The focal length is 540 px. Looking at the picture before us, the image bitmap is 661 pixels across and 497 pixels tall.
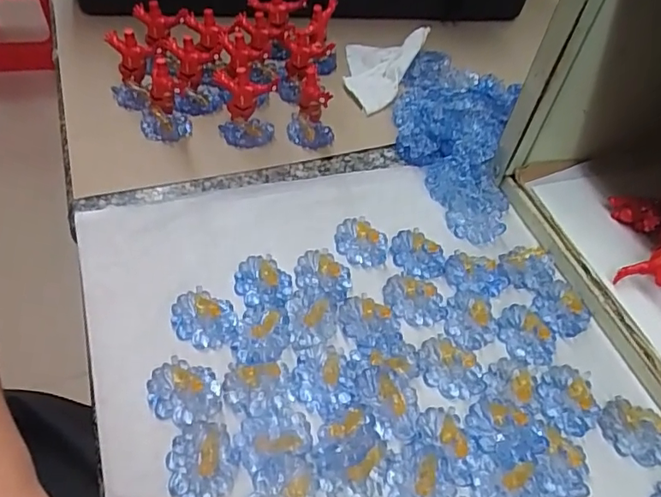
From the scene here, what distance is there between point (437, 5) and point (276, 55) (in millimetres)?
167

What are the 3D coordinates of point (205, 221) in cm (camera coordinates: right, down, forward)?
(-7.8, -1.7, 33.9)

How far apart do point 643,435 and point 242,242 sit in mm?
240

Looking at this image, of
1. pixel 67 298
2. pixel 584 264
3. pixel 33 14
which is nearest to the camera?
pixel 584 264

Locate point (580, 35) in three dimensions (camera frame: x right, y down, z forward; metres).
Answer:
(0.135, -0.115, 0.294)

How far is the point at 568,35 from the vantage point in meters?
0.30

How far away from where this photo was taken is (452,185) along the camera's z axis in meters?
0.37

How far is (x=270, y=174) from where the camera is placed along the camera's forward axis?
0.37 meters

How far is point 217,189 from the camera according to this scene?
1.166ft

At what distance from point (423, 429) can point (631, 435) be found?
0.11 meters

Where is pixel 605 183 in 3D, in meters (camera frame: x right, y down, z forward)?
(0.191, -0.045, 0.376)

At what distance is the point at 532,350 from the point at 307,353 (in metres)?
0.13

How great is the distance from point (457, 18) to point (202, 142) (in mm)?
280

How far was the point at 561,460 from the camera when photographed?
0.864 ft

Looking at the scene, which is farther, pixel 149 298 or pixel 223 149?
pixel 223 149

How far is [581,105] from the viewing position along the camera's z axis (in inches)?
13.25

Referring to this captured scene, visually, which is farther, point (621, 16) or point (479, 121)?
point (479, 121)

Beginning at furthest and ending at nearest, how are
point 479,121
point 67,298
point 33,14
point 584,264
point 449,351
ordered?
point 67,298 > point 33,14 > point 479,121 > point 584,264 > point 449,351

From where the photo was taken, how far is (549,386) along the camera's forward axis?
292 millimetres

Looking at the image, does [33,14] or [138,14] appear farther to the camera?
[33,14]

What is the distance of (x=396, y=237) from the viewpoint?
1.126 feet

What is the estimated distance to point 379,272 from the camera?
332mm

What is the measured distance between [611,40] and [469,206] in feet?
0.41
